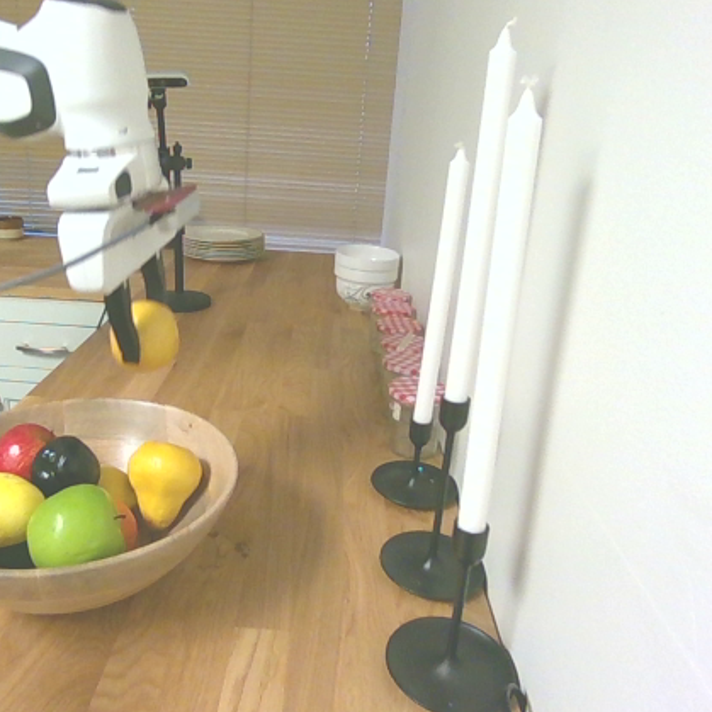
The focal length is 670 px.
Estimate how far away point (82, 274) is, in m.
0.61
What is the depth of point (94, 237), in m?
0.59
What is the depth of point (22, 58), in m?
0.60
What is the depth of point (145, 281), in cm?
74.9
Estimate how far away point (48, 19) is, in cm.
58.8
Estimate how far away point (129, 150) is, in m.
0.62
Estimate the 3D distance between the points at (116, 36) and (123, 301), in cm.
24.5
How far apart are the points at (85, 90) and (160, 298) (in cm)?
24.1
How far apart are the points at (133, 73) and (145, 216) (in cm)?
14.5
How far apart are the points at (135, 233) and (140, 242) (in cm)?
1.4
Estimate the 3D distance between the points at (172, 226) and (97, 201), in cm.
17.4
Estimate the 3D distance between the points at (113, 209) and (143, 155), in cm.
6.7
